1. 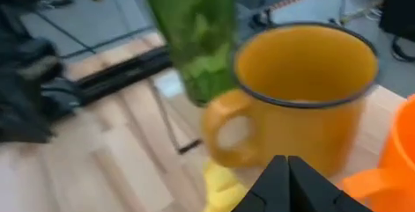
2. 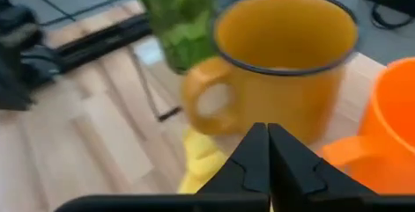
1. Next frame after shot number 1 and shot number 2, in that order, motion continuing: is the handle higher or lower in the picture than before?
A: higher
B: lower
A
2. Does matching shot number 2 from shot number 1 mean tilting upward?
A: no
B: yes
A
